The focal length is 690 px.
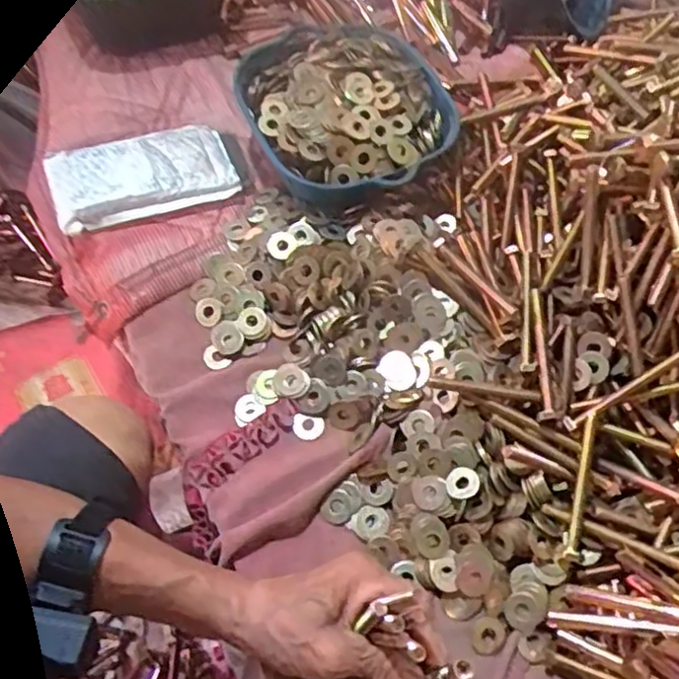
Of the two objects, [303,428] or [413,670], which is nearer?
[413,670]

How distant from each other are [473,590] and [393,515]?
7.7 centimetres

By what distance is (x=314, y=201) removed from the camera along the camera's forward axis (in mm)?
606

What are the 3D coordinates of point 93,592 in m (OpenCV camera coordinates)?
(-0.158, 0.162, 0.442)

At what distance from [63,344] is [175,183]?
0.567 meters

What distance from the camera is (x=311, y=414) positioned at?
1.828 ft

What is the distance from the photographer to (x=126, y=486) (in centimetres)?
51.3

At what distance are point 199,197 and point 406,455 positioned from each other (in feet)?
0.975

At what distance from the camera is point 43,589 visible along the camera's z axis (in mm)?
441

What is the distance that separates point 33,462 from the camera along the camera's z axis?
495mm

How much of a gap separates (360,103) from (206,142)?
0.148 m

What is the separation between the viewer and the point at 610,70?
64.7 centimetres

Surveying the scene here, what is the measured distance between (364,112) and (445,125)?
3.34 inches

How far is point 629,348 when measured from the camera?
54.3 cm

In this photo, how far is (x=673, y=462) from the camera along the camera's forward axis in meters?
0.512

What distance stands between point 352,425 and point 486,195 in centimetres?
24.0

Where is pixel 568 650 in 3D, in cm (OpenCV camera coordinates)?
(15.8, 21.5, 47.8)

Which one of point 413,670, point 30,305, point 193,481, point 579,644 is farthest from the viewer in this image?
point 30,305

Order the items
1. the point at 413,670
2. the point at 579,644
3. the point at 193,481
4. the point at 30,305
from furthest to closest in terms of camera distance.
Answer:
the point at 30,305
the point at 193,481
the point at 579,644
the point at 413,670

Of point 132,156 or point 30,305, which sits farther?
point 30,305

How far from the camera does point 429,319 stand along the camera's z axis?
0.563 m

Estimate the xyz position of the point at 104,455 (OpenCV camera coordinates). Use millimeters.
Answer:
(-172, 85, 505)
